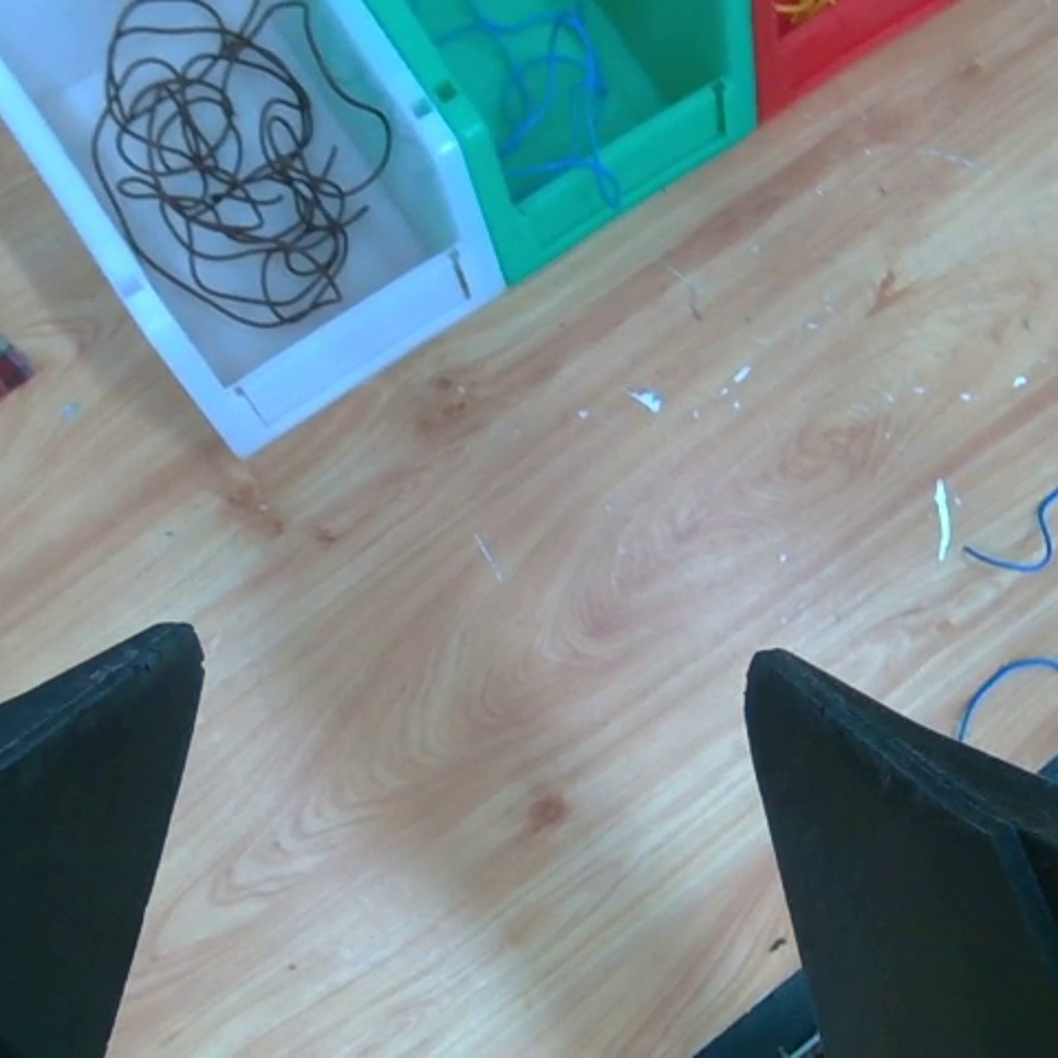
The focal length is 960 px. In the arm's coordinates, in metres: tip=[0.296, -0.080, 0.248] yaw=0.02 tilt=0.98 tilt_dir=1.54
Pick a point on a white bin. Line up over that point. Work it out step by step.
White bin: pixel (329, 351)
Going straight down, the gripper lands at: (432, 647)
Error right in the image ≈ -0.040 m
Error up in the image ≈ 0.106 m
Image right, in the arm's axes = (cos(yaw), sin(yaw)) = (cos(0.02), sin(0.02)) = (1.000, 0.020)
Image up, in the arm's axes = (-sin(yaw), cos(yaw)) = (-0.020, 1.000)
Move = error right × image right + error up × image up = -0.040 × (1.000, 0.020) + 0.106 × (-0.020, 1.000) = (-0.042, 0.105) m
New position = tip + move = (0.296, -0.080) + (-0.042, 0.105) = (0.254, 0.025) m
Length of the move = √((-0.042)² + 0.105²) = 0.113 m
Lined up to begin with (within 0.02 m)? 0.113 ≥ 0.02, so no
